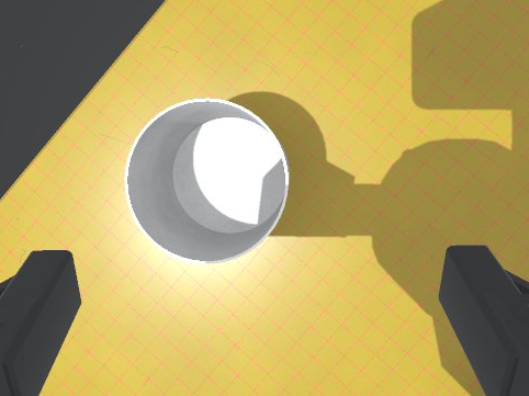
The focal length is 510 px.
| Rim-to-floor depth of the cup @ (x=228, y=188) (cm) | 6.2 |
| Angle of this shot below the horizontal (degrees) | 84 |
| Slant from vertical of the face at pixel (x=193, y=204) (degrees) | 90 |
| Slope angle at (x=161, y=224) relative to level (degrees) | 89 |
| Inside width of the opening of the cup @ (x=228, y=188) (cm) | 5.8 |
